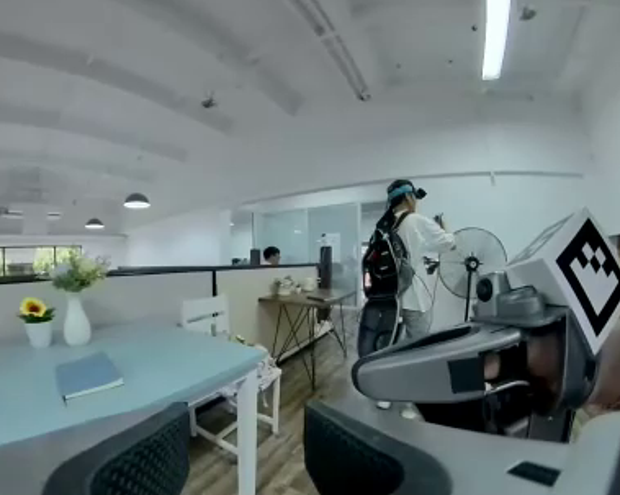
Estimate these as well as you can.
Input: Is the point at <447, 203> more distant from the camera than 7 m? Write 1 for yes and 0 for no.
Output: 0
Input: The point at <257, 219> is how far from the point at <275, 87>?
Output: 2.92 m.
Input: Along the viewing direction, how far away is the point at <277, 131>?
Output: 4.16 m.
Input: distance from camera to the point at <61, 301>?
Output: 0.71 m.
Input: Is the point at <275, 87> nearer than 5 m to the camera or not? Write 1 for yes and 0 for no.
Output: 1
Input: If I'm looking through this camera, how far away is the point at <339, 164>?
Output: 3.72 m.
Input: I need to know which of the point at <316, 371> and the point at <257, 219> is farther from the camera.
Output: The point at <257, 219>.
